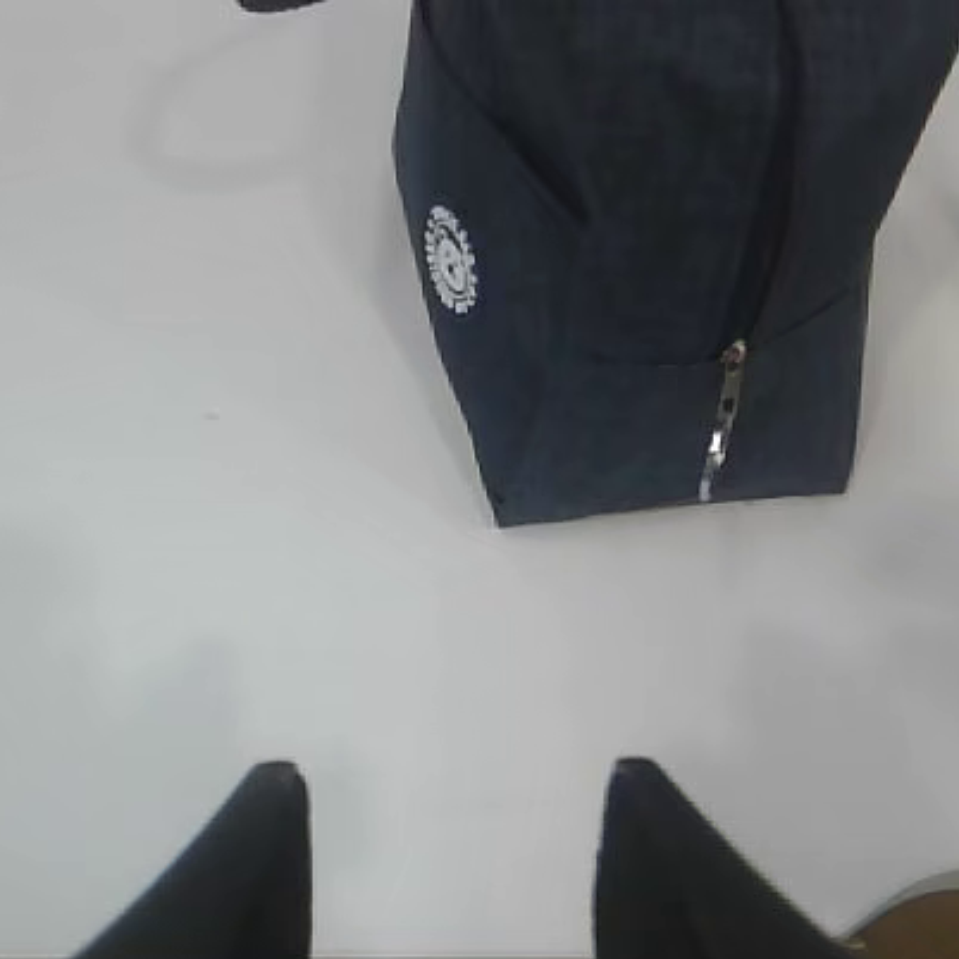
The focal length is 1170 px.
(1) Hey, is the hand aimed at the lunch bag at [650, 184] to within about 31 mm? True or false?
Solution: False
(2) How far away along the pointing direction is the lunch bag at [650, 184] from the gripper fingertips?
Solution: Approximately 24.3 cm
